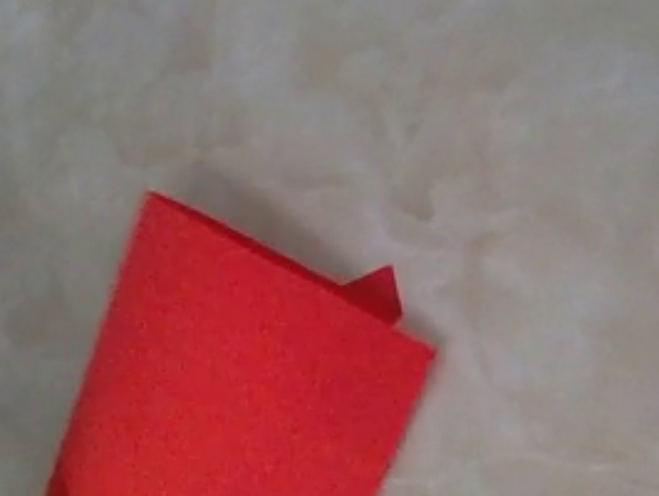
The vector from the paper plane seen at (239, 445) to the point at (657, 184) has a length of 11.8 centimeters.
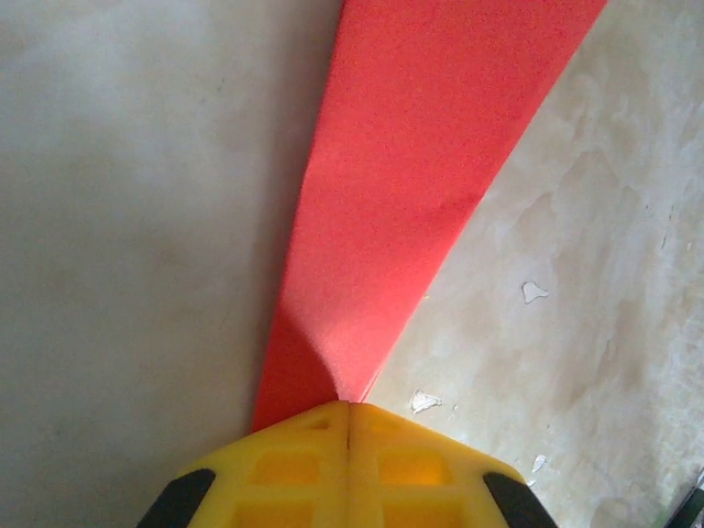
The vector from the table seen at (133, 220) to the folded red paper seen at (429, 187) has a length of 5.4 centimeters.
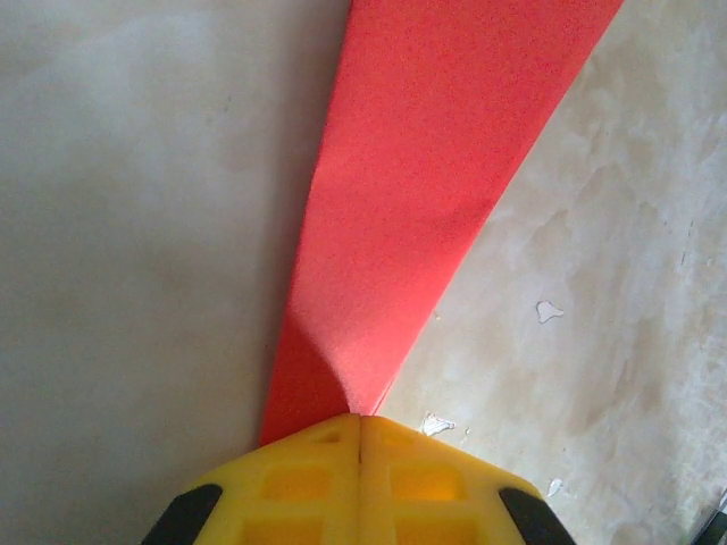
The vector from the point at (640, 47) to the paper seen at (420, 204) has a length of 11.3 centimeters.
